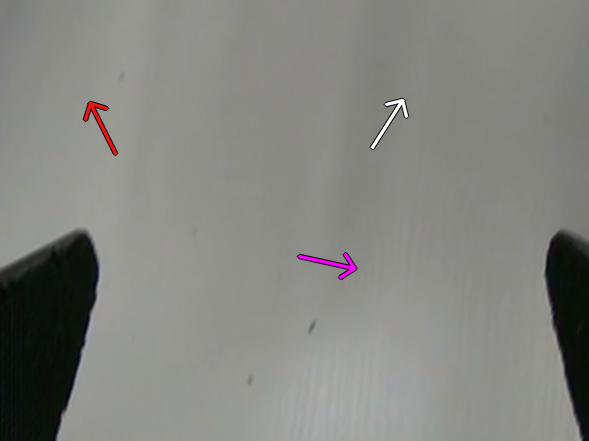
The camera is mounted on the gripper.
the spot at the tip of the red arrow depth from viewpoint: 45cm.
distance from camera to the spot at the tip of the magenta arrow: 35cm.
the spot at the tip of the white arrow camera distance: 33cm.
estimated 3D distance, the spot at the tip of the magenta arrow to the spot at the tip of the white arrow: 8cm.
